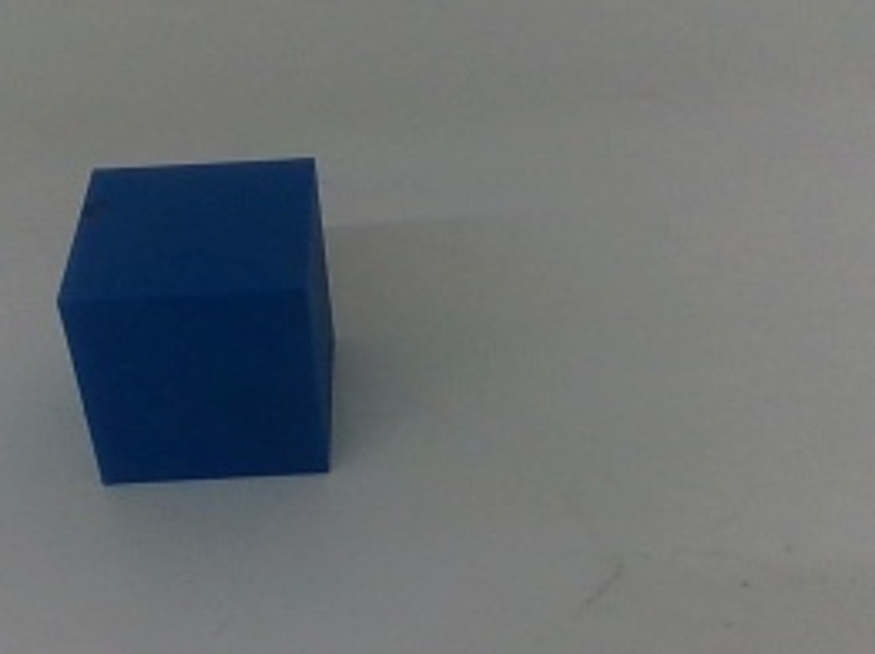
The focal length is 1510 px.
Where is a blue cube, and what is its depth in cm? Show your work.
Location: (199, 330)
Endpoints: (188, 164), (204, 476)
Apparent size = sqrt((204 - 188)**2 + (476 - 164)**2) = 312 px
Actual size ~ 6.9 cm
Depth = focal length * actual size / apparent size = 1510 * 6.9 / 312 = 33.4 cm
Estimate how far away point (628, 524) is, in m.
0.315
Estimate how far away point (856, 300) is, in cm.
37.0
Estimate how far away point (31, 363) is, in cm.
37.2
